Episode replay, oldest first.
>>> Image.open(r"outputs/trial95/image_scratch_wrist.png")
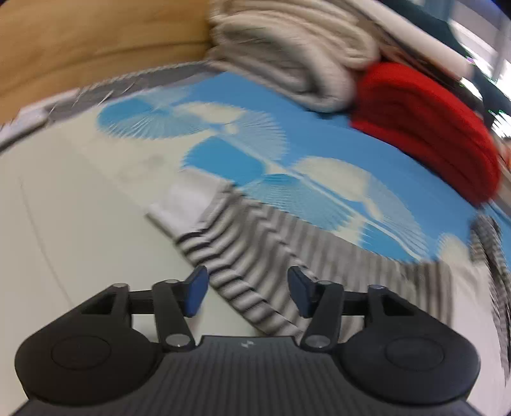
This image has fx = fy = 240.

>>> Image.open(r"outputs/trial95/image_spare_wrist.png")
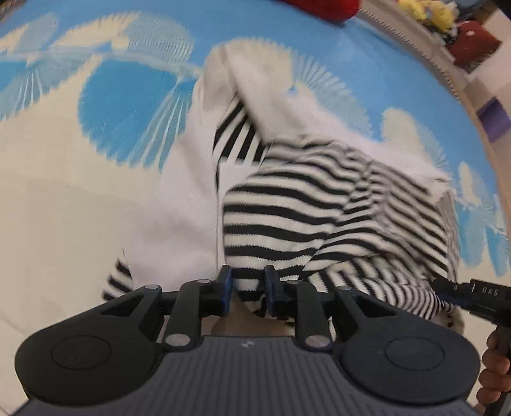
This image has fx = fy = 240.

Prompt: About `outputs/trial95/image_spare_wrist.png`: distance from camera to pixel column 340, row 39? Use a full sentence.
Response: The camera is separated from pixel column 340, row 39 by 0.43 m.

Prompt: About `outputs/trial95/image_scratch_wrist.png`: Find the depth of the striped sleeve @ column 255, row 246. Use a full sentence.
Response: The depth of the striped sleeve @ column 255, row 246 is 0.25 m.

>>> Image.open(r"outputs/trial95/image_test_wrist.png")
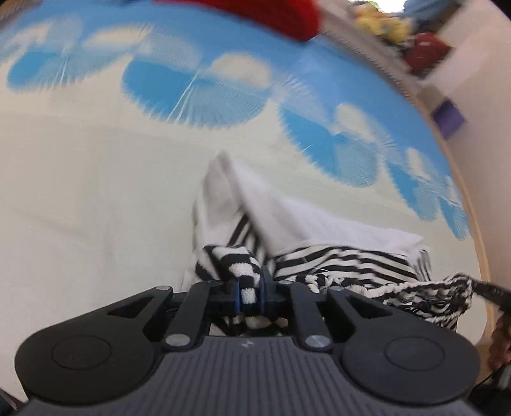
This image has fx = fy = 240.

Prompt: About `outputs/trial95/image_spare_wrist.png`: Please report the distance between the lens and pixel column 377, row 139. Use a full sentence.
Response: The photo places pixel column 377, row 139 at a depth of 0.31 m.

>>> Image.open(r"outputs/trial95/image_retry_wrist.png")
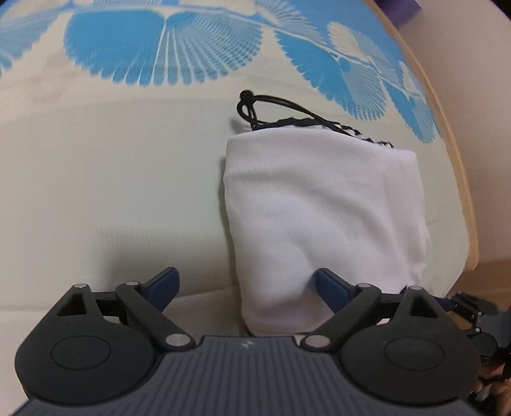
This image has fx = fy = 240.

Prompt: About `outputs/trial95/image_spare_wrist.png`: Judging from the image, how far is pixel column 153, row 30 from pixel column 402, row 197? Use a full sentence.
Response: Pixel column 402, row 197 lies at a distance from pixel column 153, row 30 of about 0.43 m.

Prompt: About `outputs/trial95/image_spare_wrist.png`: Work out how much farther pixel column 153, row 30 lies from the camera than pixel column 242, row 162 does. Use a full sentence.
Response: Relative to pixel column 242, row 162, pixel column 153, row 30 is further back by 0.06 m.

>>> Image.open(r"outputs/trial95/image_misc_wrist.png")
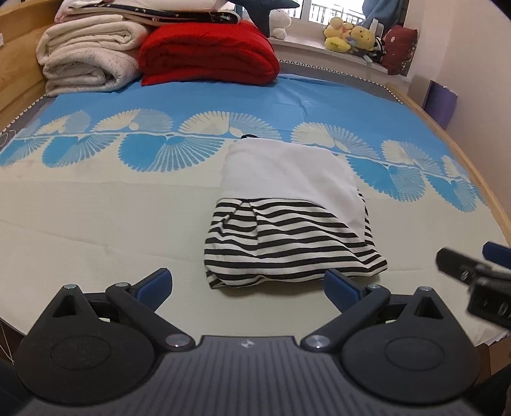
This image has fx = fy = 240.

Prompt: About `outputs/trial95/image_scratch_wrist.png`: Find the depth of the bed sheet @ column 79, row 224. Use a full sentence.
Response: The camera sees the bed sheet @ column 79, row 224 at a depth of 0.24 m.

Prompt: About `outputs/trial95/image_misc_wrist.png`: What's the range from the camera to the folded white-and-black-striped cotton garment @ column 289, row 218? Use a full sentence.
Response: The camera depth at the folded white-and-black-striped cotton garment @ column 289, row 218 is 0.33 m.

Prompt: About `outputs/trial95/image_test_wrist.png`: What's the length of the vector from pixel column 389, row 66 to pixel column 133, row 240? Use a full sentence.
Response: A string stretched from pixel column 389, row 66 to pixel column 133, row 240 would measure 1.61 m.

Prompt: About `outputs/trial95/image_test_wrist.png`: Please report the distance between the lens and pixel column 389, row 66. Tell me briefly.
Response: The depth of pixel column 389, row 66 is 1.07 m.

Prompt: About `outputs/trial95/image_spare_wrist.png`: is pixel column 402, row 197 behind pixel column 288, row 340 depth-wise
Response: yes

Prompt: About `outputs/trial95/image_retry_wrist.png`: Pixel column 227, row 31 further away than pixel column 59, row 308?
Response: yes

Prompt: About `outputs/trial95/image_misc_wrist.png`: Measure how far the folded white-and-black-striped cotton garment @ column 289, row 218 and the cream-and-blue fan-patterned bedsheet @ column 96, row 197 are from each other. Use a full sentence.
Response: Measured point to point, the folded white-and-black-striped cotton garment @ column 289, row 218 and the cream-and-blue fan-patterned bedsheet @ column 96, row 197 are 0.38 m apart.

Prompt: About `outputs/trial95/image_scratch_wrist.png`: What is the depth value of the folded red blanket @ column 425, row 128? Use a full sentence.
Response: In camera coordinates, the folded red blanket @ column 425, row 128 has a depth of 0.51 m.

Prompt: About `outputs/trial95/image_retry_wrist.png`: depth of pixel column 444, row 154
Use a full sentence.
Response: Along the camera's viewing axis, pixel column 444, row 154 is 0.50 m out.

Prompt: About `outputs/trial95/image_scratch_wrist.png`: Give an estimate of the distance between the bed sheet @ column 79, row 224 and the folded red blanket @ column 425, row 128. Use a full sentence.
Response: The Euclidean distance from the bed sheet @ column 79, row 224 to the folded red blanket @ column 425, row 128 measures 0.80 m.

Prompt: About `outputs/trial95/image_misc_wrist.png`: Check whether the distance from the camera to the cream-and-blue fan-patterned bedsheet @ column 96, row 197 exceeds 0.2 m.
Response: yes

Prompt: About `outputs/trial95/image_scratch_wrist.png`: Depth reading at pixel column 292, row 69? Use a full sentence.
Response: The range from the camera to pixel column 292, row 69 is 0.62 m.

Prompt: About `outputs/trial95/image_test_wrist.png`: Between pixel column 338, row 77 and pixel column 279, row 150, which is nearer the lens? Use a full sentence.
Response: Of pixel column 279, row 150 and pixel column 338, row 77, the one in front from the camera's view is pixel column 279, row 150.

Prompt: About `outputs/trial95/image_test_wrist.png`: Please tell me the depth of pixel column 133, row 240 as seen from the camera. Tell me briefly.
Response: Pixel column 133, row 240 is at a depth of 0.21 m.

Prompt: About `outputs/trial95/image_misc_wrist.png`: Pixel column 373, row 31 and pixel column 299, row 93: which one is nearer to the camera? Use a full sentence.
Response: In the comparison between pixel column 373, row 31 and pixel column 299, row 93, the closer to the camera is pixel column 299, row 93.

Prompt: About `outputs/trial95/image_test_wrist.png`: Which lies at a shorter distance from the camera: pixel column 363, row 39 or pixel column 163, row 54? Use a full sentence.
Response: Between pixel column 163, row 54 and pixel column 363, row 39, the nearer to the camera turns out to be pixel column 163, row 54.

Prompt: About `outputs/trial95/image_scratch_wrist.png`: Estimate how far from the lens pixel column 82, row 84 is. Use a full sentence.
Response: From where the picture was taken, pixel column 82, row 84 is about 0.51 m away.

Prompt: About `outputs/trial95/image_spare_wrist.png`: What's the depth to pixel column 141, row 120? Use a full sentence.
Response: The distance between the lens and pixel column 141, row 120 is 0.21 m.

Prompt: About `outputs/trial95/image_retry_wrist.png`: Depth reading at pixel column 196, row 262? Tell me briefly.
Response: Pixel column 196, row 262 is at a depth of 0.16 m.

